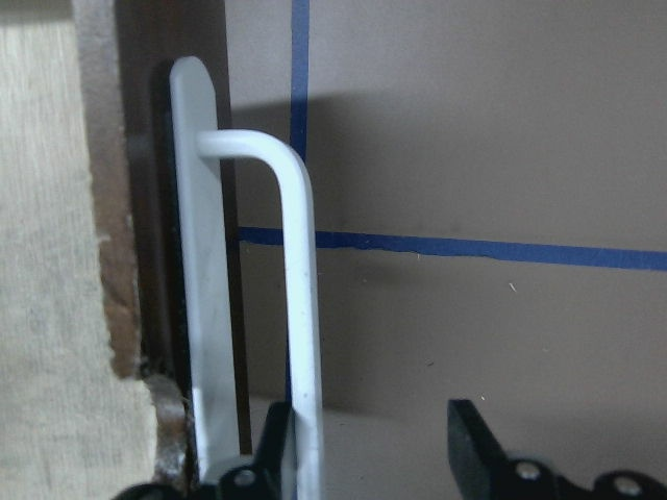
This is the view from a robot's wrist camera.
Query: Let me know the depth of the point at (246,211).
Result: 11.4 in.
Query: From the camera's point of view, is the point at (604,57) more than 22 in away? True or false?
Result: False.
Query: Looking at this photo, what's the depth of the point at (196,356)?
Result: 5.4 in.
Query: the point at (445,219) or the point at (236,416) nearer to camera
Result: The point at (236,416).
